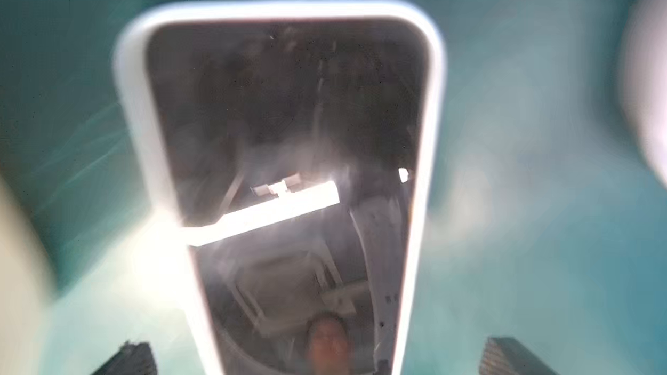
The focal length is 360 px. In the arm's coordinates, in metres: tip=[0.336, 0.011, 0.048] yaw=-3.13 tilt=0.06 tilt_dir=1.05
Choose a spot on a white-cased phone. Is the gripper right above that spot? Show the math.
White-cased phone: at (282, 197)
Going straight down, the gripper lands at: (317, 264)
Offset right in the picture ≈ -0.011 m
Offset up in the picture ≈ 0.027 m
Picture right, in the arm's axes = (cos(yaw), sin(yaw)) = (cos(-3.13), sin(-3.13)) = (-1.000, -0.012)
Picture up, in the arm's axes = (-sin(yaw), cos(yaw)) = (0.012, -1.000)
Move = offset right * picture right + offset up * picture up = -0.011 * (-1.000, -0.012) + 0.027 * (0.012, -1.000) = (0.011, -0.027) m
Target = tip + move = (0.336, 0.011) + (0.011, -0.027) = (0.347, -0.016) m
Distance to move = sqrt(0.011^2 + (-0.027)^2) = 0.029 m
Lined up (within 0.02 m)? 0.029 >= 0.02, so no
